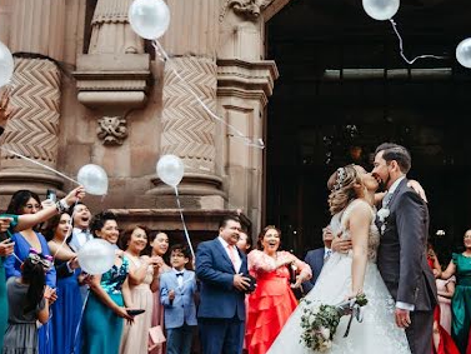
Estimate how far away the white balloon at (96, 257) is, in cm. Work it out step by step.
Opposite edges: (77, 256), (115, 256)
Physical span ≈ 26.8 cm
Span in pixels = 115 - 77 = 38 px
Focal length ≈ 910 px
Distance from the camera = focal length · physical span / span in pixels = 910 · 26.8 / 38 = 641.8 cm
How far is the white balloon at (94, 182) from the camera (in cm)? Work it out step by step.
Opposite edges: (76, 179), (108, 179)
Physical span ≈ 29.0 cm
Span in pixels = 108 - 76 = 32 px
Distance from the camera = focal length · physical span / span in pixels = 910 · 29.0 / 32 = 824.7 cm
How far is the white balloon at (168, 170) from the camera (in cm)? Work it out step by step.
Opposite edges: (172, 153), (172, 188)
Physical span ≈ 34.2 cm
Span in pixels = 188 - 153 = 35 px
Distance from the camera = focal length · physical span / span in pixels = 910 · 34.2 / 35 = 889.2 cm
